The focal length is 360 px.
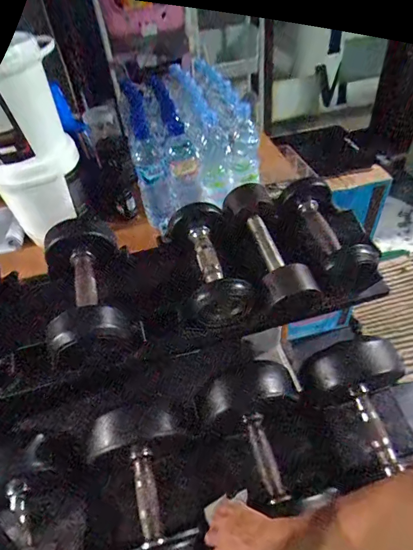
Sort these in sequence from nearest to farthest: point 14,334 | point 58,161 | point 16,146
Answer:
point 14,334, point 16,146, point 58,161

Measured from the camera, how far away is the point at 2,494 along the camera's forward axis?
619mm

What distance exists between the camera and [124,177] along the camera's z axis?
1163 mm

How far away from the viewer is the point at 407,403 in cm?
137.2

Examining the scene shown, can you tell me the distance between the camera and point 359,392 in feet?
2.271

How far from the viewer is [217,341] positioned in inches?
24.37

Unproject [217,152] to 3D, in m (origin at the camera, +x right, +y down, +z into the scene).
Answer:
(0.025, -0.270, 0.803)

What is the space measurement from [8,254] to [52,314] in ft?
1.133

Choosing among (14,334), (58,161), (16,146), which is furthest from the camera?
(58,161)

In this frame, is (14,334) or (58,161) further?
(58,161)

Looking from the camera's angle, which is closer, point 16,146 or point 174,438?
point 174,438

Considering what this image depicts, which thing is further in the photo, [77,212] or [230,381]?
[77,212]

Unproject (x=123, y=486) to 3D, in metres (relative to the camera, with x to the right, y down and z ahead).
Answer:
(-0.151, 0.386, 0.664)

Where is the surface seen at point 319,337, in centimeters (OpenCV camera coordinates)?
(49.7, 27.6, 160.8)

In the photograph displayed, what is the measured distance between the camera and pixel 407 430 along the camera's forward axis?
749 millimetres

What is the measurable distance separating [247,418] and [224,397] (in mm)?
57

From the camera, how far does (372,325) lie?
1644mm

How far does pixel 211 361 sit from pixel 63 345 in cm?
25.0

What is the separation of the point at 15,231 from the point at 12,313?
0.342m

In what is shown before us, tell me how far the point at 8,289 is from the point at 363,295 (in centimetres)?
62.9

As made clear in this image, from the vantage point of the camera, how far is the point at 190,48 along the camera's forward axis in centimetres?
201.5

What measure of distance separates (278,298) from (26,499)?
0.549 meters

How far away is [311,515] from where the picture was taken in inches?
16.24
